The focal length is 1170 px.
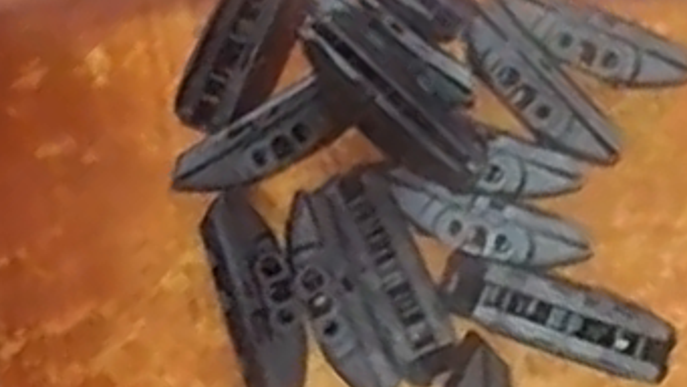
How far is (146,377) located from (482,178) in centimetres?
12.8

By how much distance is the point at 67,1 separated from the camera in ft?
1.317

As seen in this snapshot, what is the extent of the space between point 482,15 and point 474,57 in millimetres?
15

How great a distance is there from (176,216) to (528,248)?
0.117m

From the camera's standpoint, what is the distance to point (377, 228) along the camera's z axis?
1.252 ft

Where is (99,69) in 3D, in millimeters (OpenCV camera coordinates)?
(-84, -43, 401)

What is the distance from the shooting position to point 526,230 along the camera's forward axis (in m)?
0.384

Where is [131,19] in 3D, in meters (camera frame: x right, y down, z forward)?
(-0.074, -0.061, 0.406)

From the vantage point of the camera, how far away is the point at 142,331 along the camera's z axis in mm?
384

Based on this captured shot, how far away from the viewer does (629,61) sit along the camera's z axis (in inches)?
15.68

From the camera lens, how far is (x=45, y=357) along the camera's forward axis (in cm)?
37.9

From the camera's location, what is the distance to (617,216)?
0.406 m

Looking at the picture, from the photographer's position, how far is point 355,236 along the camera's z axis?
380 millimetres

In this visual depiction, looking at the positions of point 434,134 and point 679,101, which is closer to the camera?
point 434,134

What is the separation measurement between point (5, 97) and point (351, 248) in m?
0.130

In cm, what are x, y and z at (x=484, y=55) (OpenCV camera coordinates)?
(4.8, -4.7, 39.9)

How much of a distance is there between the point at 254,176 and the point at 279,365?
0.062 m

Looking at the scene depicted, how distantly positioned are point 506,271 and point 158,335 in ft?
0.377

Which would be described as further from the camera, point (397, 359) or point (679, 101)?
point (679, 101)

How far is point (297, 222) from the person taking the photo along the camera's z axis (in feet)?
1.253
